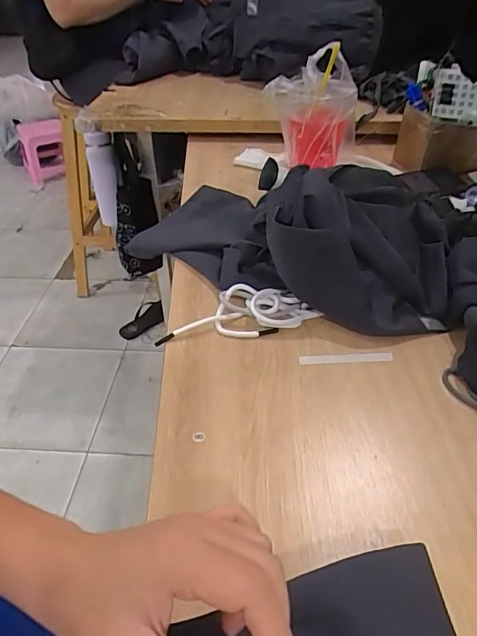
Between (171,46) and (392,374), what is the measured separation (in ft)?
3.715

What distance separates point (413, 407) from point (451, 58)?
1.909 ft

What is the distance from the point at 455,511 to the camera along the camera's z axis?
365 mm

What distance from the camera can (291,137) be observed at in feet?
2.716

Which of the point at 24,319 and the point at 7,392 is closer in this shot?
the point at 7,392

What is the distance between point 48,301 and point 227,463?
1.651m

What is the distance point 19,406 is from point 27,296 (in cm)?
55.1

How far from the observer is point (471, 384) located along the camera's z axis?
0.461 meters

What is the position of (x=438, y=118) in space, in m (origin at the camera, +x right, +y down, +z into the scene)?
(0.329, -0.329, 0.771)

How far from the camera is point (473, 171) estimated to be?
82.9 centimetres

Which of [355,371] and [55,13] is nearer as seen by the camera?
[355,371]

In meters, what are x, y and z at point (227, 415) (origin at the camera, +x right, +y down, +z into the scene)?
(-0.010, 0.091, 0.438)

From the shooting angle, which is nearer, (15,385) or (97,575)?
(97,575)

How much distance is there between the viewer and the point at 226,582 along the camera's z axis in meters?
0.202

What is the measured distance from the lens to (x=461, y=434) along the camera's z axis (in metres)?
0.420

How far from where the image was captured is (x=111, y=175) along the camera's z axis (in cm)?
128.3

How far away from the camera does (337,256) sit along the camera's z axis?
1.680 ft

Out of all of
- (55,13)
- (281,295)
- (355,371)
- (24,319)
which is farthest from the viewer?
(24,319)

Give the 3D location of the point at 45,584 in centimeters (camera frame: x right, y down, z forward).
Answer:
(-9.6, 13.2, 23.2)

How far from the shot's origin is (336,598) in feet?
0.951

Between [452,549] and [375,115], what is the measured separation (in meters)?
0.868

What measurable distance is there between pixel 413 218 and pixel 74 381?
1245 millimetres

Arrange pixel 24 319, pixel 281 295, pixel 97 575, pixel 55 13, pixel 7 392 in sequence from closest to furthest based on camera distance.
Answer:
1. pixel 97 575
2. pixel 281 295
3. pixel 55 13
4. pixel 7 392
5. pixel 24 319
